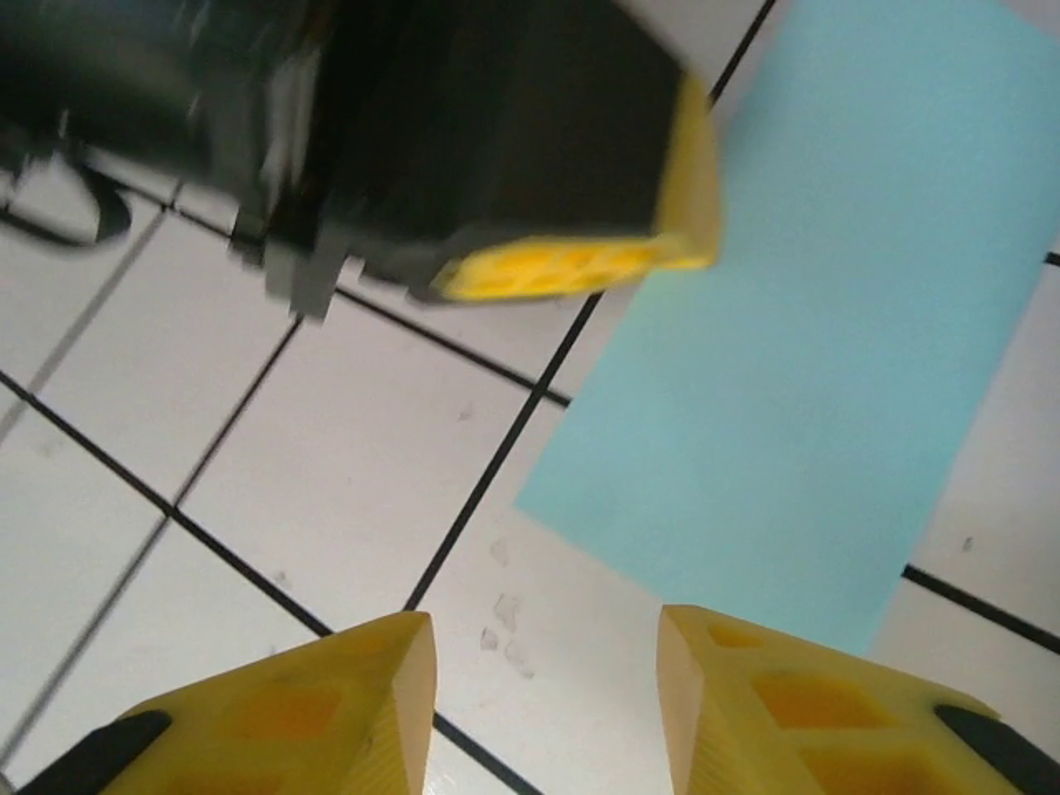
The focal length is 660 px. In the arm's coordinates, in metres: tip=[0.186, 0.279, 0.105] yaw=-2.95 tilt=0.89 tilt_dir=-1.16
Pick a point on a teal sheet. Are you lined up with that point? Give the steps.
Teal sheet: pixel (752, 451)
Spot straight below the gripper: (635, 659)
Error right in the image ≈ 0.038 m
Error up in the image ≈ 0.055 m
Image right, in the arm's axes = (cos(yaw), sin(yaw)) = (cos(-2.95), sin(-2.95)) = (-0.982, -0.190)
Image up, in the arm's axes = (-sin(yaw), cos(yaw)) = (0.190, -0.982)
Move = error right × image right + error up × image up = 0.038 × (-0.982, -0.190) + 0.055 × (0.190, -0.982) = (-0.027, -0.061) m
Goal = tip + move = (0.186, 0.279) + (-0.027, -0.061) = (0.159, 0.218) m
Distance to move = √((-0.027)² + (-0.061)²) = 0.067 m
Lined up (within 0.02 m)? 0.067 ≥ 0.02, so no
